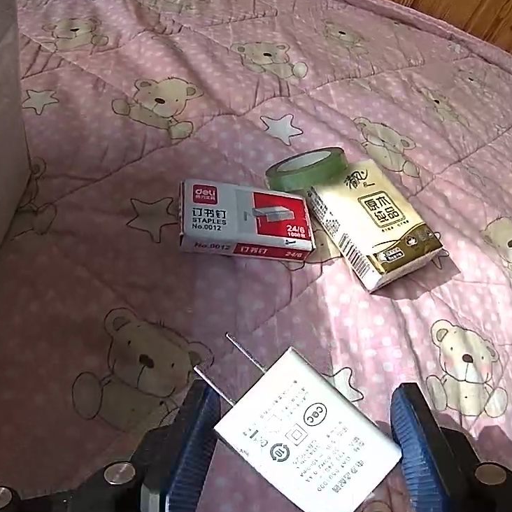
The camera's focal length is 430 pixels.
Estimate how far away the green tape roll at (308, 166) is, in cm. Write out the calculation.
Physical span ≈ 4.8 cm
Edges: (267, 185), (346, 159)
Span in the image = sqrt((346 - 267)^2 + (185 - 159)^2) = 83 px
Depth = focal length * physical span / span in the image = 430 * 4.8 / 83 = 24.9 cm
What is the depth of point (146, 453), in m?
0.08
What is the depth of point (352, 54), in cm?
38.8
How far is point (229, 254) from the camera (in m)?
0.22
